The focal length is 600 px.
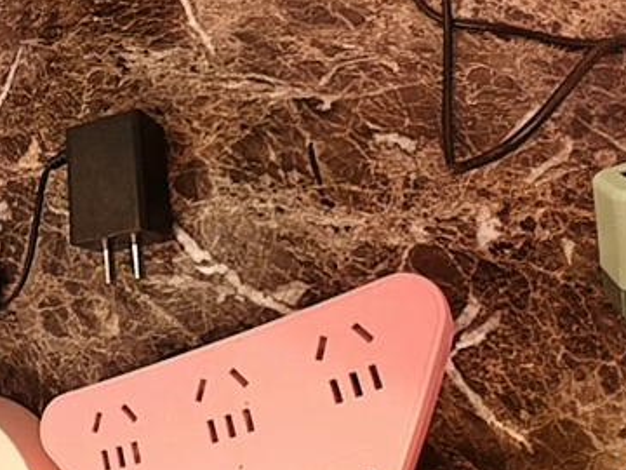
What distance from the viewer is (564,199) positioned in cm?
20.5

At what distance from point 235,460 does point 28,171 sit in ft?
0.54

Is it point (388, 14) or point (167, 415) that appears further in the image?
point (388, 14)

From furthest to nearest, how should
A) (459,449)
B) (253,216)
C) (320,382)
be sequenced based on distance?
(253,216) → (459,449) → (320,382)

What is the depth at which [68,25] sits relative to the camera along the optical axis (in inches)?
10.18

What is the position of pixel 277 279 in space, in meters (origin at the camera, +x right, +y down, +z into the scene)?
(-0.013, 0.016, 0.221)

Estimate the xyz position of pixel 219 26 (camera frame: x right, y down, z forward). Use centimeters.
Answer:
(-3.8, -8.9, 24.1)

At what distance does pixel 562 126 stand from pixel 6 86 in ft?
0.83

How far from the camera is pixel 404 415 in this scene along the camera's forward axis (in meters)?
0.17

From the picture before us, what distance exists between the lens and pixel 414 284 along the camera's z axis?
181 mm

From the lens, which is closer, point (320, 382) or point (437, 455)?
point (320, 382)

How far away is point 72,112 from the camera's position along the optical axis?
0.25m

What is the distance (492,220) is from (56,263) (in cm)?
17.9

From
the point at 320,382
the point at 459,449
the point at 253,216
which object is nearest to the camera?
the point at 320,382

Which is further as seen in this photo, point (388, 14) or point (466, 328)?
point (388, 14)

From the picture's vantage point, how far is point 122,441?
7.38 inches

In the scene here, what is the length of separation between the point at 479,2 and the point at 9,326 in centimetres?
24.4

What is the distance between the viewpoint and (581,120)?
20.7 cm

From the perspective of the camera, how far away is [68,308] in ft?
0.77

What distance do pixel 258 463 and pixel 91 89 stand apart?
0.582 ft

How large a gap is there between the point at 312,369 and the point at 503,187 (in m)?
0.10

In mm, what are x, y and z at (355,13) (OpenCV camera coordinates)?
(19, -89, 230)

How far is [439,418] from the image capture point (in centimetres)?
20.2
